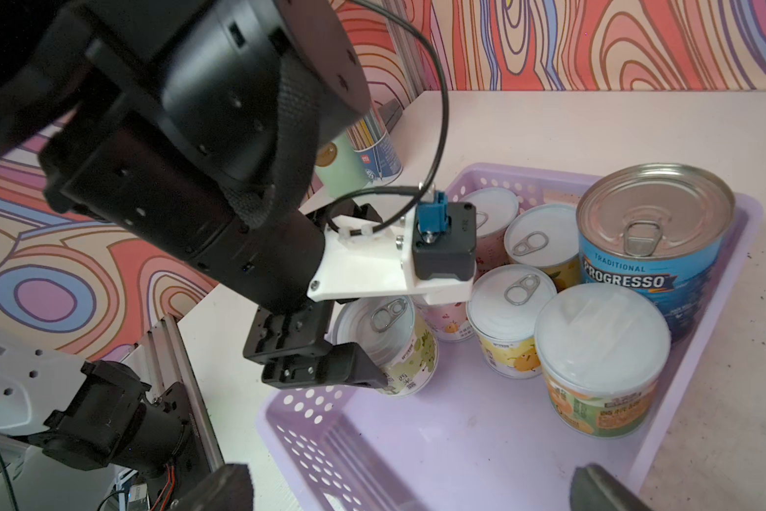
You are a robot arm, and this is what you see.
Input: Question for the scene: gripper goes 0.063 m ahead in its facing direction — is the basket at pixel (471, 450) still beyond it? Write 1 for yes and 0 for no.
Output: 1
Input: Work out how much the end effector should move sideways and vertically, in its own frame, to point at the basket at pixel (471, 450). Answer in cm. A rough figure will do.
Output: 5 cm right, 15 cm down.
